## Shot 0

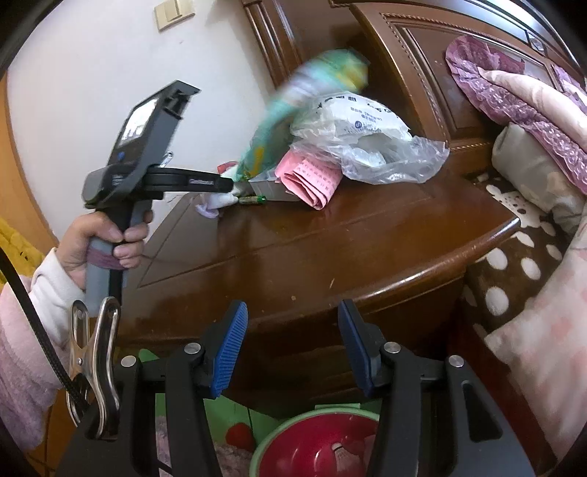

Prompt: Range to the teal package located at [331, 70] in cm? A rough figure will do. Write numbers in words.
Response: Nineteen centimetres.

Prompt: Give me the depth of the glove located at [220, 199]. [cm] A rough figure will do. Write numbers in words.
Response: Twenty-seven centimetres.

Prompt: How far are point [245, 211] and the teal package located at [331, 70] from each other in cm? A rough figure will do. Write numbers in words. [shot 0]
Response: Twenty centimetres.

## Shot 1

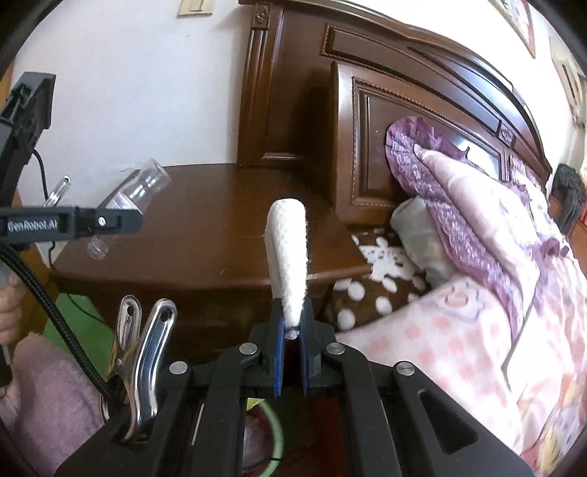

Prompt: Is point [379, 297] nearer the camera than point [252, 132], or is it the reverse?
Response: Point [379, 297].

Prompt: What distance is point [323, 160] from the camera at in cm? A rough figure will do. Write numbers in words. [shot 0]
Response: Twenty-one centimetres.

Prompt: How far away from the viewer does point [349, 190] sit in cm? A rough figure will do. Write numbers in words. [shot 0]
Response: Twenty-three centimetres.

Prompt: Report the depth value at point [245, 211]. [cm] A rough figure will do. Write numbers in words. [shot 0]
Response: Twenty-seven centimetres.

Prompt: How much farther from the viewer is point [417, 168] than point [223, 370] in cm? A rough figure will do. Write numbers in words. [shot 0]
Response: Twelve centimetres.

